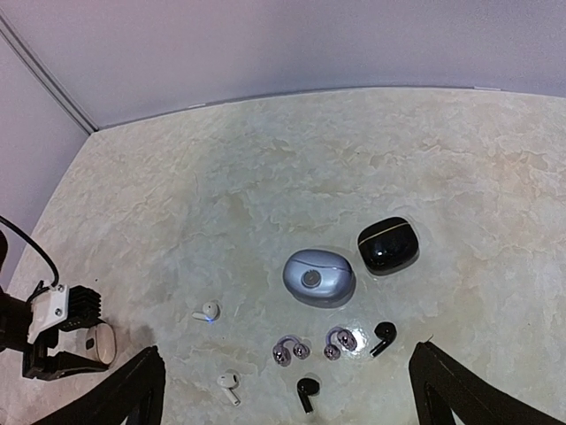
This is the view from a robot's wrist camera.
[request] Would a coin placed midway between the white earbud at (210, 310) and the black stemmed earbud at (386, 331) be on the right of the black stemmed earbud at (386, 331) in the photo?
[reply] no
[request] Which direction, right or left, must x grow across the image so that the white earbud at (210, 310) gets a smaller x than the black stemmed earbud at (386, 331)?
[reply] right
